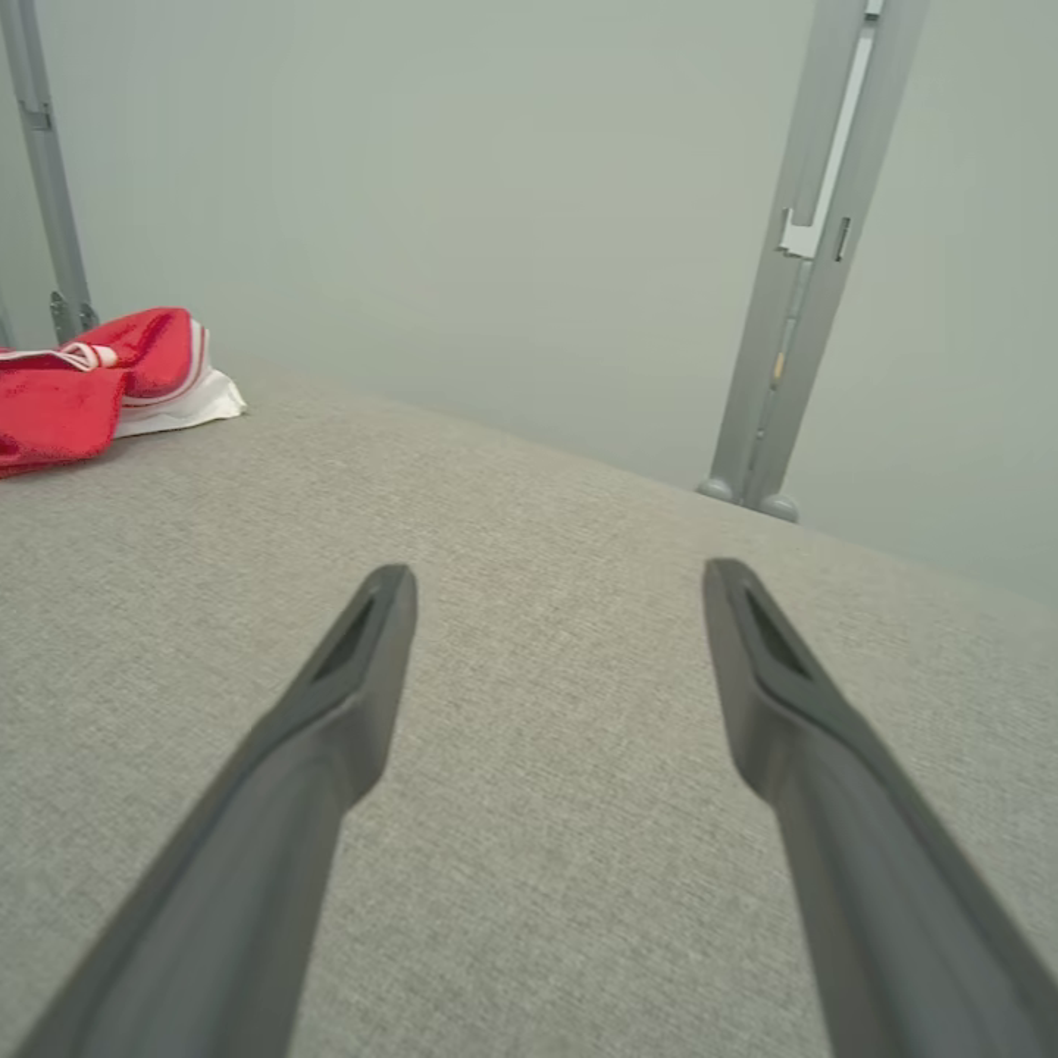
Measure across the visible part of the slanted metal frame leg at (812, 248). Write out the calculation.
True span ≈ 7.6 cm
Edges: (764, 236), (851, 258)
Span in pixels = √((851 − 764)² + (258 − 236)²) = 90 px
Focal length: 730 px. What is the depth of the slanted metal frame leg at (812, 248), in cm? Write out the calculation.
Depth = focal length × true span / span in pixels = 730 × 7.6 / 90 = 61.6 cm
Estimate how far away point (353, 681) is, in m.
0.085
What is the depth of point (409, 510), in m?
0.380
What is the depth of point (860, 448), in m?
0.681
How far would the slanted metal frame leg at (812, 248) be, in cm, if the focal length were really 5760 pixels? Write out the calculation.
Depth = focal length × true span / span in pixels = 5760 × 7.6 / 90 = 486.4 cm
